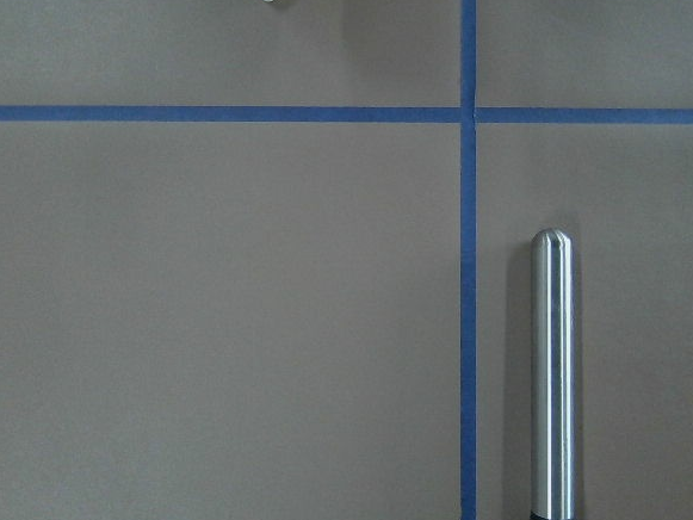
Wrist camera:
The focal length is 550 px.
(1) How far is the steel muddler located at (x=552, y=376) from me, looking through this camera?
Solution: About 33.8 cm
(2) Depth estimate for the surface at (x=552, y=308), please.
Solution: About 33.8 cm
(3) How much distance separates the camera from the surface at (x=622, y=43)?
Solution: About 35.3 cm
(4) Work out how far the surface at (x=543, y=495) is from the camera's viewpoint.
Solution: About 33.4 cm
